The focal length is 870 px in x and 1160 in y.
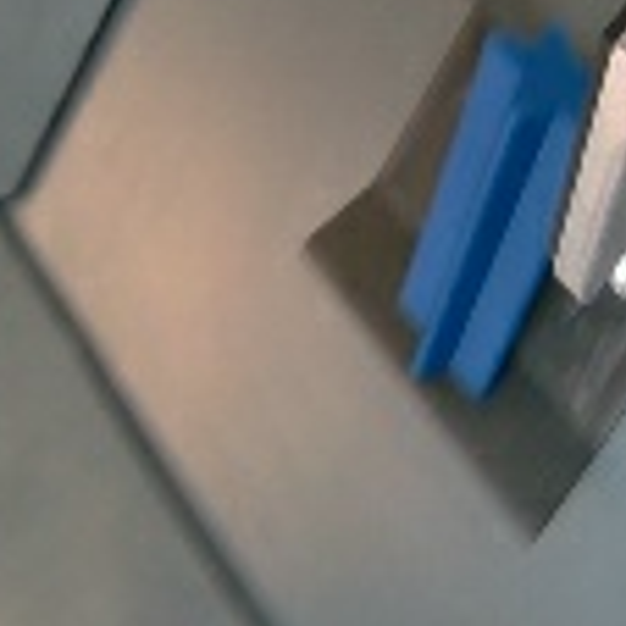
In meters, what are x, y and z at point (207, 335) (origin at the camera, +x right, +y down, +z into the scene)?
(-0.049, 0.007, 0.409)

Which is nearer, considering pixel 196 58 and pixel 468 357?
pixel 468 357

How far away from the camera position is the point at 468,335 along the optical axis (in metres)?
0.31

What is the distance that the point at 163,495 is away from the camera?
41.2 centimetres

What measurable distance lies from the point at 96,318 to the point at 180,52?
109 millimetres

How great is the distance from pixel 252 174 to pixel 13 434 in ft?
0.48

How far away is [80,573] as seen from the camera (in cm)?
39.4

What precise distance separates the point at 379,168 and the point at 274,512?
0.407 ft

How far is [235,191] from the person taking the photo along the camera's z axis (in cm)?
40.0

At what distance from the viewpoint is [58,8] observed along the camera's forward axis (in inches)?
16.59

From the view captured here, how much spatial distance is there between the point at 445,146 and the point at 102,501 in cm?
19.8

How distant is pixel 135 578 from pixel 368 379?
0.12 meters

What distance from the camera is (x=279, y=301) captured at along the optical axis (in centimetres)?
39.1

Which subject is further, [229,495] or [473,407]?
[229,495]

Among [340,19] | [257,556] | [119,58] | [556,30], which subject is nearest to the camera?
[556,30]

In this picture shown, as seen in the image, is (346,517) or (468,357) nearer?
(468,357)

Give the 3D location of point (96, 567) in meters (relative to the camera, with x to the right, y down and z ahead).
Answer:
(-0.095, 0.083, 0.395)

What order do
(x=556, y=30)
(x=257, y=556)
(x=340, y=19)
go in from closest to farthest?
1. (x=556, y=30)
2. (x=340, y=19)
3. (x=257, y=556)

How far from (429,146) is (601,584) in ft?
0.47

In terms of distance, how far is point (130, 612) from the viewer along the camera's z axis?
0.39 m

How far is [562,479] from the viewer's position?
1.028ft

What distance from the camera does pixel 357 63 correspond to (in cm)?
37.0

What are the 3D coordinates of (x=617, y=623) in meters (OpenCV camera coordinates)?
(0.114, 0.086, 0.328)
